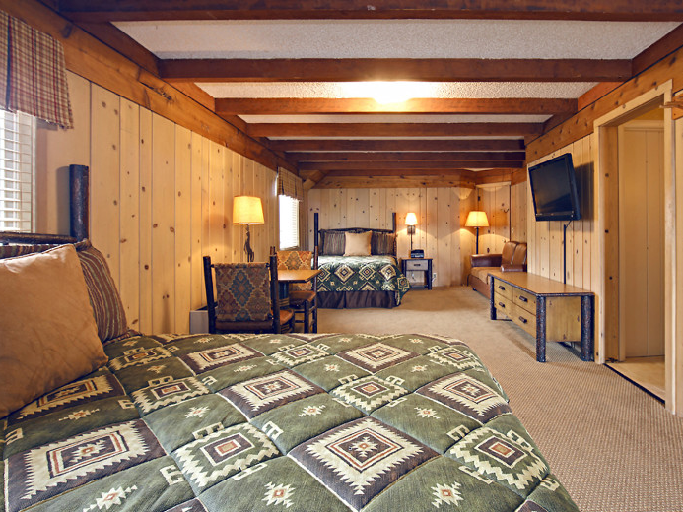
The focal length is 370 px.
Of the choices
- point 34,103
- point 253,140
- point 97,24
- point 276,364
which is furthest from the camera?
point 253,140

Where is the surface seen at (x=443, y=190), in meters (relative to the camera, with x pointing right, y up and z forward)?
(2.08, 1.34, 7.59)

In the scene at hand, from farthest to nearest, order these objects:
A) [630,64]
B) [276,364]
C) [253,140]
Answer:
1. [253,140]
2. [630,64]
3. [276,364]

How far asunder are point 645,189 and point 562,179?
2.10 ft

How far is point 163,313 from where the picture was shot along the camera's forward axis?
8.92 feet

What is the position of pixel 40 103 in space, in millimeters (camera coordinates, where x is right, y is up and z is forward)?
(-1316, 668, 1670)

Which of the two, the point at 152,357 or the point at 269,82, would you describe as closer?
the point at 152,357

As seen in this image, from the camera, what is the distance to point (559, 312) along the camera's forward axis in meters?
3.21

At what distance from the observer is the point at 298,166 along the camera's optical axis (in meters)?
6.47

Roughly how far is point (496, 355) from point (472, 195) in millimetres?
5116

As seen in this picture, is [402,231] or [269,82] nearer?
[269,82]

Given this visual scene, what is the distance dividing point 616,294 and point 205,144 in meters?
3.74

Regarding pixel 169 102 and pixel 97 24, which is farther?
pixel 169 102

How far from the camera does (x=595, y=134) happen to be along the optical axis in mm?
3080

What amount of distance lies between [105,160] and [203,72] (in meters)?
0.96

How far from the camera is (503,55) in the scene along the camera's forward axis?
2.50 meters

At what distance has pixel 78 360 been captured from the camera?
3.77 feet

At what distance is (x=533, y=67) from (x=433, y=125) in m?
1.68

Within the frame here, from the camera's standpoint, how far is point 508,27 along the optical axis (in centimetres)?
214

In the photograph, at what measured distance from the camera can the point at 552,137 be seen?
3973 mm

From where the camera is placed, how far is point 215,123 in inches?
138

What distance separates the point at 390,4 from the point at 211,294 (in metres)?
2.11

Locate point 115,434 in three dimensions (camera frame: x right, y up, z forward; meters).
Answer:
(-0.50, -0.39, 0.83)
